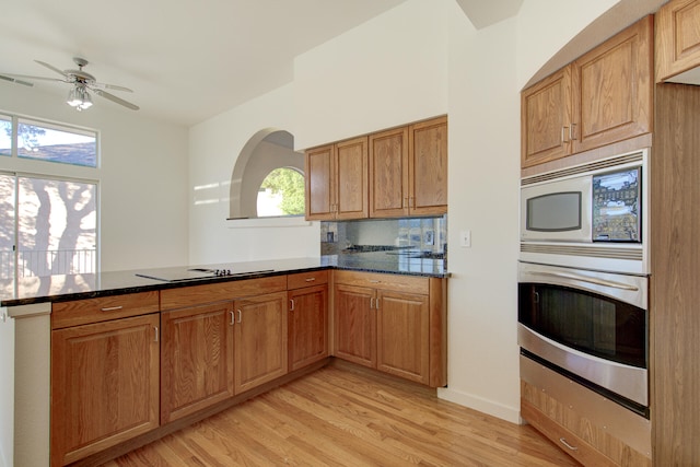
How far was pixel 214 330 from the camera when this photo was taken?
2.18m

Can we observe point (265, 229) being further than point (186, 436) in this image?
Yes

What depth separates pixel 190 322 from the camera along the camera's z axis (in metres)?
2.06

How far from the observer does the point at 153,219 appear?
5.40 metres

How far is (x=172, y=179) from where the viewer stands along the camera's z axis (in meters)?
5.61

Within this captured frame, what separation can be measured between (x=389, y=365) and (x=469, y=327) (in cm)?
69

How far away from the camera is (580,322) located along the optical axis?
1662 millimetres

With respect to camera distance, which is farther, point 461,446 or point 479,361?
point 479,361

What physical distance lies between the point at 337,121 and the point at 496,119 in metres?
1.48

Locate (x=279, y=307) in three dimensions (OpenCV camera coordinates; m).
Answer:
(-0.54, 0.57, 2.58)

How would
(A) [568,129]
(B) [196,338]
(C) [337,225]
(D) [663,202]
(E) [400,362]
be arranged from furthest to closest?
(C) [337,225], (E) [400,362], (B) [196,338], (A) [568,129], (D) [663,202]

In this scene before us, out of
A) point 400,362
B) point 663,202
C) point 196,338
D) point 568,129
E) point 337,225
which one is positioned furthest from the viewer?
point 337,225

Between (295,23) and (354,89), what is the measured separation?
76 cm

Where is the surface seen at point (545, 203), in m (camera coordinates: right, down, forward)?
(1.09, -0.16, 1.88)

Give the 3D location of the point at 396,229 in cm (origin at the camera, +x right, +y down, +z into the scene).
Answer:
(48, -4, 347)

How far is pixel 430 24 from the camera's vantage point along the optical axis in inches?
102

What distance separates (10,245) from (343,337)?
4367 mm

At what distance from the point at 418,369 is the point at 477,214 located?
1.17m

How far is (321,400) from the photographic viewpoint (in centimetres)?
242

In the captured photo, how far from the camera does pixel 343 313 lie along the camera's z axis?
9.55 ft

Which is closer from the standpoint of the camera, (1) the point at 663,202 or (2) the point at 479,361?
(1) the point at 663,202

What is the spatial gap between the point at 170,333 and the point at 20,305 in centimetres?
69

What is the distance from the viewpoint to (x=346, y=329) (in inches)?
114
